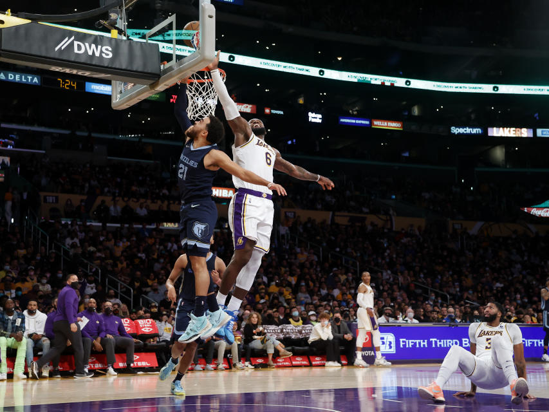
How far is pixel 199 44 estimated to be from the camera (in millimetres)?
7448

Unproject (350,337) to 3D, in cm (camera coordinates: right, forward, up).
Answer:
(194, 1601, -335)

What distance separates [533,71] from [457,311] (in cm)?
2890

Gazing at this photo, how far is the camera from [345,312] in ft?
55.3

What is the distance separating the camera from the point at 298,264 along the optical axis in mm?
24011

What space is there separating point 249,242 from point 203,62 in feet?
7.14

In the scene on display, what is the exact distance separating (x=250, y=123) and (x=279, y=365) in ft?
30.3

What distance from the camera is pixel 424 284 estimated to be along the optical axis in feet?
86.2

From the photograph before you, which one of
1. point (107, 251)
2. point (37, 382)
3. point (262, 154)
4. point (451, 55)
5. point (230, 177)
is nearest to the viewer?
point (262, 154)

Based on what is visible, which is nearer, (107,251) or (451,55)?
(107,251)

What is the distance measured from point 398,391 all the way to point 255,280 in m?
12.5

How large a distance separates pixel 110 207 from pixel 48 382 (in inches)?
567

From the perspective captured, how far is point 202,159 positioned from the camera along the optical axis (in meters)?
6.96

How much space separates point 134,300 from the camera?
18690 millimetres

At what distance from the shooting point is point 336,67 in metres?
37.5

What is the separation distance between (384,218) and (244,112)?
970 centimetres

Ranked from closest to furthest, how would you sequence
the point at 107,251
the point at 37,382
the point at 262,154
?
the point at 262,154 < the point at 37,382 < the point at 107,251

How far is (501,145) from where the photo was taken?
4515 centimetres

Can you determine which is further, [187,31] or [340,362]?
[340,362]

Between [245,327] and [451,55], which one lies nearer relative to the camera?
[245,327]

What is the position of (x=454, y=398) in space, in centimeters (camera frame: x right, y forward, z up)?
(224, 783, -240)

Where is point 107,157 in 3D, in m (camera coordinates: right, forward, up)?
(-8.61, 32.19, 2.51)

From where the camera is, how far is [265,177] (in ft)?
24.9
